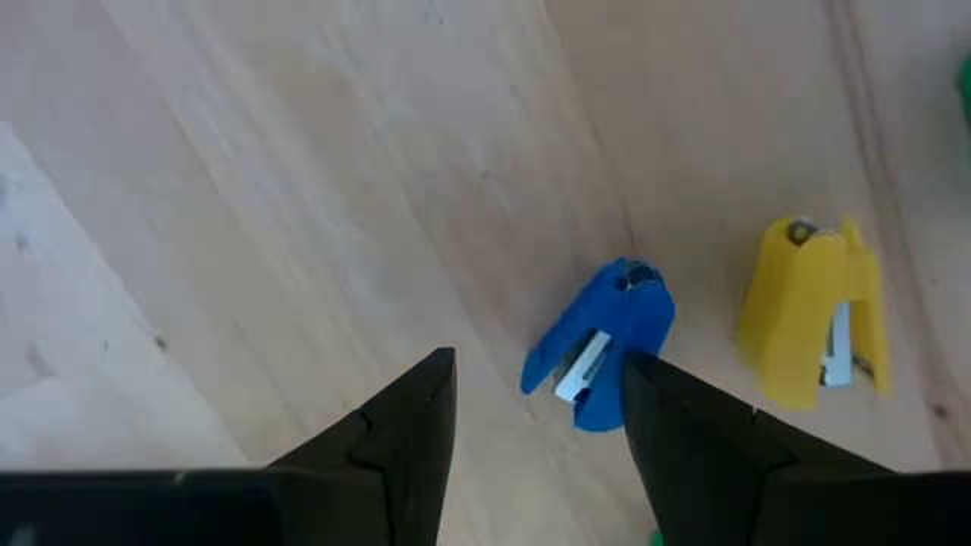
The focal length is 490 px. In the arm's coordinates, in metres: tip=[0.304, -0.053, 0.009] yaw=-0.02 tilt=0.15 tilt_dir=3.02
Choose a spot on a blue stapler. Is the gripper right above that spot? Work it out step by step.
Blue stapler: pixel (600, 348)
Spot straight below the gripper: (537, 343)
Gap right in the image ≈ 0.014 m
Gap up in the image ≈ 0.003 m
Image right, in the arm's axes = (cos(yaw), sin(yaw)) = (cos(-0.02), sin(-0.02)) = (1.000, -0.020)
Image up, in the arm's axes = (-sin(yaw), cos(yaw)) = (0.020, 1.000)
Move = gap right * image right + gap up * image up = 0.014 * (1.000, -0.020) + 0.003 * (0.020, 1.000) = (0.014, 0.003) m
Target = tip + move = (0.304, -0.053) + (0.014, 0.003) = (0.318, -0.050) m
Distance to move = sqrt(0.014^2 + 0.003^2) = 0.014 m
Lined up (within 0.02 m)? 0.014 < 0.02, so yes
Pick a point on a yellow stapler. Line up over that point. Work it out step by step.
Yellow stapler: pixel (812, 313)
Spot straight below the gripper: (537, 343)
Gap right in the image ≈ 0.054 m
Gap up in the image ≈ 0.016 m
Image right, in the arm's axes = (cos(yaw), sin(yaw)) = (cos(-0.02), sin(-0.02)) = (1.000, -0.020)
Image up, in the arm's axes = (-sin(yaw), cos(yaw)) = (0.020, 1.000)
Move = gap right * image right + gap up * image up = 0.054 * (1.000, -0.020) + 0.016 * (0.020, 1.000) = (0.054, 0.015) m
Target = tip + move = (0.304, -0.053) + (0.054, 0.015) = (0.358, -0.038) m
Distance to move = sqrt(0.054^2 + 0.015^2) = 0.056 m
Lined up before the move (within 0.02 m)? 0.056 >= 0.02, so no
